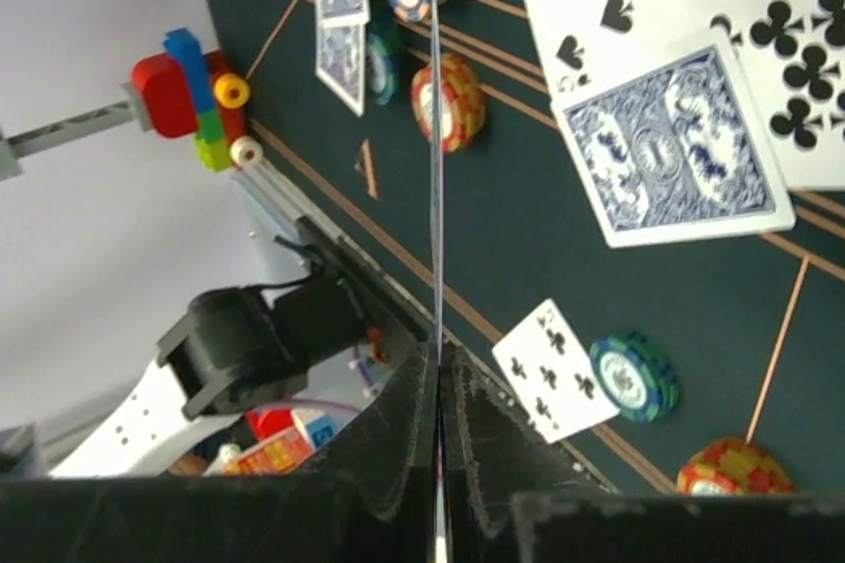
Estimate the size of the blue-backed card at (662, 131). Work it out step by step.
True size ≈ 6.3 cm
Endpoints: (635, 63), (706, 237)
Size in pixels = sqrt((706 - 635)^2 + (237 - 63)^2) = 188 px
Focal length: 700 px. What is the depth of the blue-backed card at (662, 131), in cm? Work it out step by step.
Distance from the camera = focal length * true size / size in pixels = 700 * 6.3 / 188 = 23.5 cm
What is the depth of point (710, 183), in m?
0.23
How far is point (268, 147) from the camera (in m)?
0.63
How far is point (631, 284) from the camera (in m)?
0.28
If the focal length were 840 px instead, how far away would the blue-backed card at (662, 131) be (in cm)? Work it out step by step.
Distance from the camera = focal length * true size / size in pixels = 840 * 6.3 / 188 = 28.1 cm
